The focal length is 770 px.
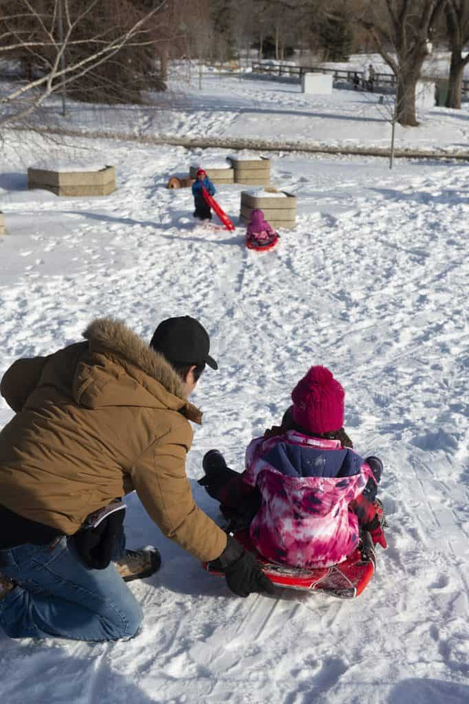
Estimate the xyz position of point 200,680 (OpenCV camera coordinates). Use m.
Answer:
(-0.12, 1.15, 2.71)

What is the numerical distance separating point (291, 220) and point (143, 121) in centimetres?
1203

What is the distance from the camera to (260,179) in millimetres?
13562

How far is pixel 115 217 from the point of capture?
11.3 meters

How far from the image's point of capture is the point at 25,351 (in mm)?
6758

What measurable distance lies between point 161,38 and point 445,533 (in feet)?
27.8

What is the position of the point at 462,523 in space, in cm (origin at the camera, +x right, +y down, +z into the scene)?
(115, 86, 387)

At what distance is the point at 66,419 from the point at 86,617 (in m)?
0.79

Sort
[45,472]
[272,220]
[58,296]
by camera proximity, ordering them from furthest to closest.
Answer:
[272,220] > [58,296] > [45,472]

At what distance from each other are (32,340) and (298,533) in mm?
4488

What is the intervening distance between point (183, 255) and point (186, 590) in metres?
6.91

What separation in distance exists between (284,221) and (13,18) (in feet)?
14.2

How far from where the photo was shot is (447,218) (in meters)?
10.9

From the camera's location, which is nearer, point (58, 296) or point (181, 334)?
point (181, 334)

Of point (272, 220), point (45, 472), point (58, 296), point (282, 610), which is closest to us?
point (45, 472)

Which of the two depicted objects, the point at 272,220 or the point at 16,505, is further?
the point at 272,220

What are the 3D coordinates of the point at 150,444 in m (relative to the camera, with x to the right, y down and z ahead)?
(-0.28, 0.31, 2.59)

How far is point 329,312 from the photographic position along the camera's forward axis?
26.1 feet

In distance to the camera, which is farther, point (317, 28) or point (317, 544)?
point (317, 28)

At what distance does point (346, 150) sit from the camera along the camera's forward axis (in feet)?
62.0

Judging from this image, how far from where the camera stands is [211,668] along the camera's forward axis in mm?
2773

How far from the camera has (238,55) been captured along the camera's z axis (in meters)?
46.1

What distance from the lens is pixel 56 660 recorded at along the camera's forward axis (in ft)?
9.12
